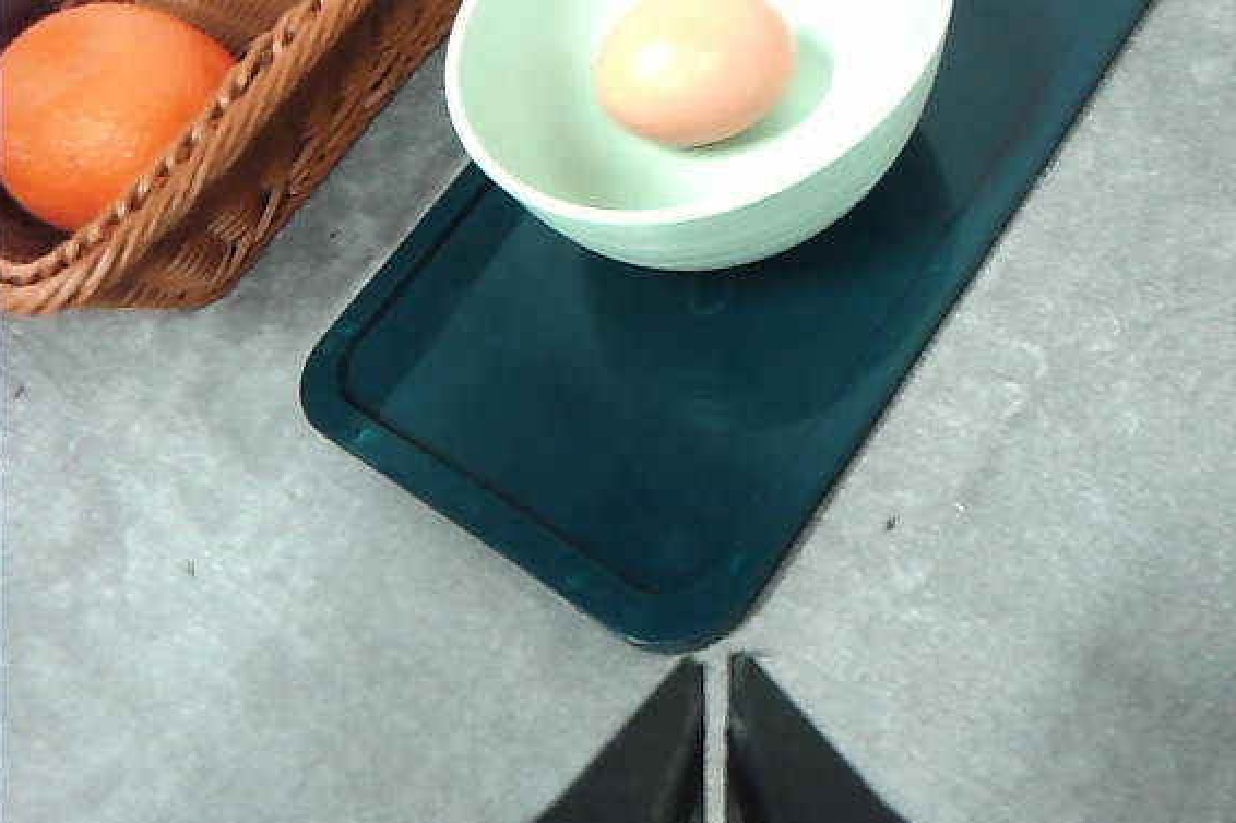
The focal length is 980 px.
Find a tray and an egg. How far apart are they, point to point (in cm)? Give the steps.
Tray: at (638, 431), depth ~ 27.3 cm
Egg: at (697, 62), depth ~ 27.2 cm
Difference across the image ~ 10.3 cm
Depth difference = 27.3 - 27.2 = 0.1 cm
Straight-line distance = sqrt(difference across the image**2 + depth difference**2) = sqrt(10.3**2 + 0.1**2) = 10.3 cm
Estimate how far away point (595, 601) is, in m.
0.252
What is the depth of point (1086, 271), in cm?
26.6
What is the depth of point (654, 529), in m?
0.260
